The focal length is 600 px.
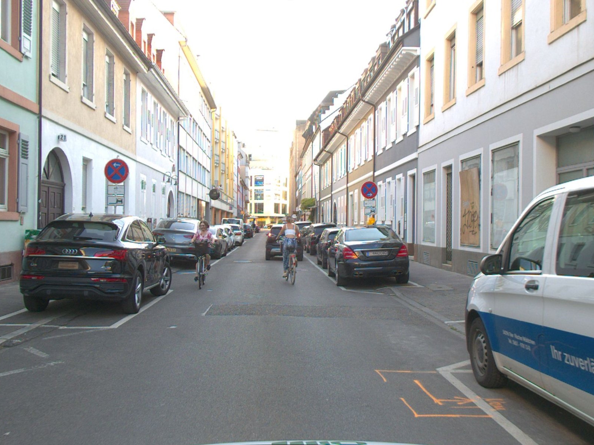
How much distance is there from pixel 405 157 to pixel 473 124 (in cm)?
833

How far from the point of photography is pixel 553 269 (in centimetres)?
448

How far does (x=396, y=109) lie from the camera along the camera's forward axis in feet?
88.8

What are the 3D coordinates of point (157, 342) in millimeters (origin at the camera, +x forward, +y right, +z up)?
(7741, -1802, -1475)

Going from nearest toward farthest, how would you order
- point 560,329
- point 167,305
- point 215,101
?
point 560,329, point 167,305, point 215,101

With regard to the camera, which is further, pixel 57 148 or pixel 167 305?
pixel 57 148

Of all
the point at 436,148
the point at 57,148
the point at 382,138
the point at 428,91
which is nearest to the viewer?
the point at 57,148

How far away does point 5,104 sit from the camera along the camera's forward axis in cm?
1313

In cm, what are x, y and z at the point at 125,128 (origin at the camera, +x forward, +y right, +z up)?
(2400, -689, 363)

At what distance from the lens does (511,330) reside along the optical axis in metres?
5.21

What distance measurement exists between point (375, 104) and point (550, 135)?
1996 centimetres

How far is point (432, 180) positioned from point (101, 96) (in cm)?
1220

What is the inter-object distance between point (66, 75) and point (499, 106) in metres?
11.9

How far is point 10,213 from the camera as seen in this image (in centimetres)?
1345

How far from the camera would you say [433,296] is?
13531 millimetres

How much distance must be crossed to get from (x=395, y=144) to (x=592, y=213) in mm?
23523

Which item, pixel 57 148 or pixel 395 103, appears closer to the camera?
pixel 57 148

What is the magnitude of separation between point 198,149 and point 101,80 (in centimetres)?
2744

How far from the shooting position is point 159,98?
102 feet

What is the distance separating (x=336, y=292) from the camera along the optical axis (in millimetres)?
14236

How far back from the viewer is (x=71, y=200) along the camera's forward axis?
17822 millimetres

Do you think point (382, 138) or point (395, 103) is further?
point (382, 138)

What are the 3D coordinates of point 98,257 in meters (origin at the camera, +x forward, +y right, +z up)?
(9.50, -3.15, -0.53)
